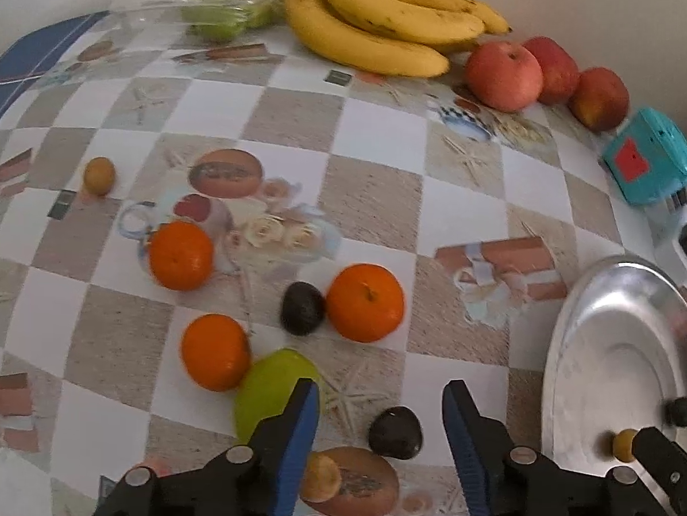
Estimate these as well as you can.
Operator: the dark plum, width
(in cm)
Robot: Approx. 2.7 cm.
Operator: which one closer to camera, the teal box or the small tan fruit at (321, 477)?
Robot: The small tan fruit.
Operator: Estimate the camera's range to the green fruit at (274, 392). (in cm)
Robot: Approx. 14.1 cm.
